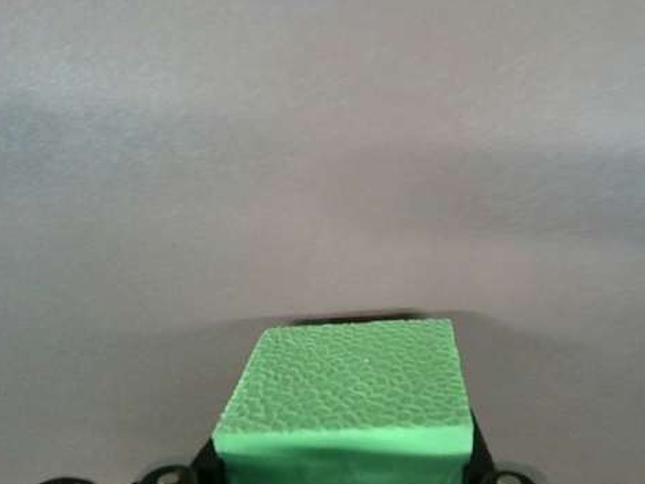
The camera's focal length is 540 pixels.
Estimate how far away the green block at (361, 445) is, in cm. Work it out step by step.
True size ~ 5.7 cm
Opposite edges: (215, 445), (472, 445)
Size in the image = 472 - 215 = 257 px
Distance from the camera = focal length * true size / size in the image = 540 * 5.7 / 257 = 12.0 cm
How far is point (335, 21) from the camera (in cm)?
17.1
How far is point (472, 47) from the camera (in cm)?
17.4
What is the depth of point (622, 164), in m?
0.181
